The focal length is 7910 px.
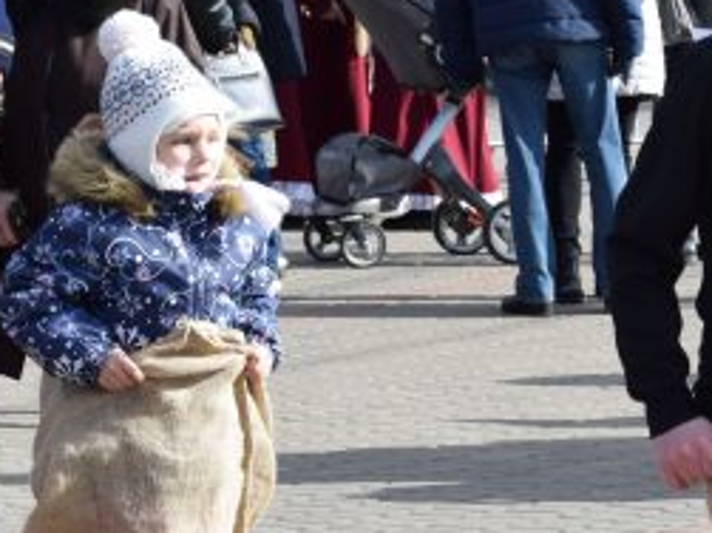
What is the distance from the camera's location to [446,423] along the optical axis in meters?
25.2

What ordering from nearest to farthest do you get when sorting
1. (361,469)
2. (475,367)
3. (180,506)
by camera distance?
(180,506)
(361,469)
(475,367)

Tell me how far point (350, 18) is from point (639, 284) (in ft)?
70.2

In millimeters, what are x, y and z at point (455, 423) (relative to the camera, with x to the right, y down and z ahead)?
(316, 502, 25244)

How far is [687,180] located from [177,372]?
1.40 metres

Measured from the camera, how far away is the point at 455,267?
33.7 metres

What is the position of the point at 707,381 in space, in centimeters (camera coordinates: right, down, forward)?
(58, 19, 1297)

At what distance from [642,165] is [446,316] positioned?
691 inches

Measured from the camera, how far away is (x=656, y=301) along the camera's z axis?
42.2ft

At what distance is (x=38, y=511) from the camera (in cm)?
1379

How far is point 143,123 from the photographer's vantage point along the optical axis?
14109 millimetres

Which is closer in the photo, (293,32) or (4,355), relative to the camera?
(4,355)

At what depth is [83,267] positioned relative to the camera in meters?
14.1

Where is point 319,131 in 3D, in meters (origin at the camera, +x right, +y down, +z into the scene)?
(-0.16, -0.59, 34.85)

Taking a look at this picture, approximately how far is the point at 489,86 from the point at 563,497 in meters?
8.29

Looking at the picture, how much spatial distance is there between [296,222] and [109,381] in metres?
22.1

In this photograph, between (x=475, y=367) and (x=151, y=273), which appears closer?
(x=151, y=273)

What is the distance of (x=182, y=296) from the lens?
1408cm

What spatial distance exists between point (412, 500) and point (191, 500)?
8.56 m

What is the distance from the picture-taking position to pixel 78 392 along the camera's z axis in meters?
14.0

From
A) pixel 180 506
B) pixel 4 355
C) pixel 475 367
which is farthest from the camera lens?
pixel 475 367

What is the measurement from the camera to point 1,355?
64.2 feet

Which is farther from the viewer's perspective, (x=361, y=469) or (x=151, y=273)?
(x=361, y=469)
